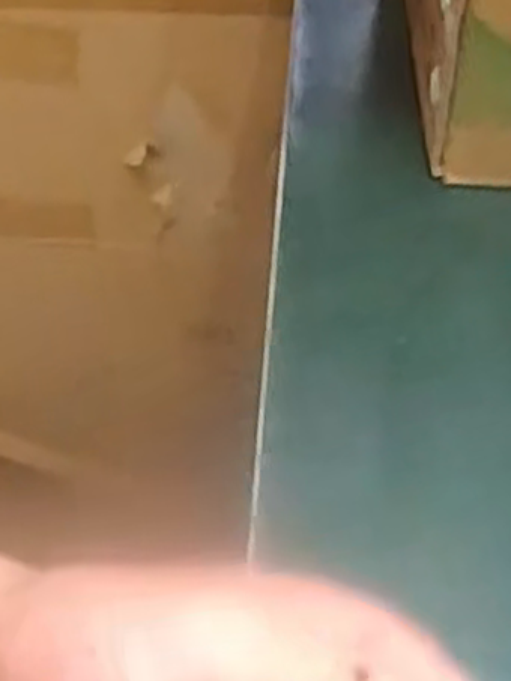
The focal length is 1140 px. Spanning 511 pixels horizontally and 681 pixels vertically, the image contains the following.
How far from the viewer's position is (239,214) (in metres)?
0.899

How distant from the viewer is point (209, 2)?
77.2 cm

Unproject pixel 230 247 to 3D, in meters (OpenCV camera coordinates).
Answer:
(-0.020, -0.072, 0.918)

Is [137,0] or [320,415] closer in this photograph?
[320,415]

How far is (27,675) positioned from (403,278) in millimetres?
283

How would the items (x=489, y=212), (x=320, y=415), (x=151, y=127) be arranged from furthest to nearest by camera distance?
(x=151, y=127) → (x=489, y=212) → (x=320, y=415)

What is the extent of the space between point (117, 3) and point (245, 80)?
0.103 metres

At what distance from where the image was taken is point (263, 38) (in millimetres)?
795

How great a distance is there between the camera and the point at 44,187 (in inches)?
35.03

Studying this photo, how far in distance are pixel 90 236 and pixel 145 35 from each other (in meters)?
0.185

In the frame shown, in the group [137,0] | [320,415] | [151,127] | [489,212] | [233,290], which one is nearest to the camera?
[320,415]

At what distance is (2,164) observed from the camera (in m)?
0.875

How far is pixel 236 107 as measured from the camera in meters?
0.838

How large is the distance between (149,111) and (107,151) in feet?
0.155

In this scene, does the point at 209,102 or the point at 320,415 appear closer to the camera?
the point at 320,415

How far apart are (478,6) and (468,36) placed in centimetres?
1.4

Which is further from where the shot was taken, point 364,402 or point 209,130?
point 209,130

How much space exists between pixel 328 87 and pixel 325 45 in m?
0.034

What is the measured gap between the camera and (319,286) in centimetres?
44.5

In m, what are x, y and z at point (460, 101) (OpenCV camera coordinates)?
(0.079, -0.091, 0.454)

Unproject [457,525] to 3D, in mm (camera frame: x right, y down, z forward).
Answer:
(66, 61, 369)

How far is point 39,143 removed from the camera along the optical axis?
0.862 m

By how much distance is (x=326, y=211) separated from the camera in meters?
0.477
